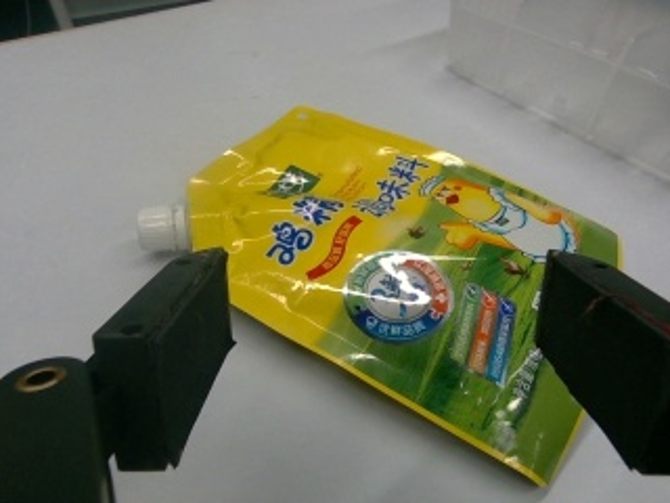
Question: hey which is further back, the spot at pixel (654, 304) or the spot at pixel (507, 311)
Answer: The spot at pixel (507, 311) is the more distant one.

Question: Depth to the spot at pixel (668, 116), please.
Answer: About 24.5 cm from the camera.

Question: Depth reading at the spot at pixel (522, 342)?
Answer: 16.5 cm, roughly.

